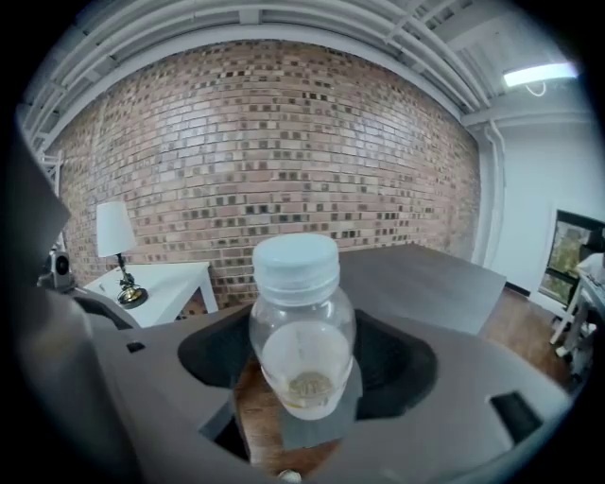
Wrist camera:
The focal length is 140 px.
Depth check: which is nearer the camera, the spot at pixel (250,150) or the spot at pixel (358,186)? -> The spot at pixel (250,150)
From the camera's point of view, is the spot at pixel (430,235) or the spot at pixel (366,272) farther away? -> The spot at pixel (430,235)
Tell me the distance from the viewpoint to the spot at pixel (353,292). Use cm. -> About 48.5cm
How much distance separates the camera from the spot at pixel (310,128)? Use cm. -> About 70.9cm
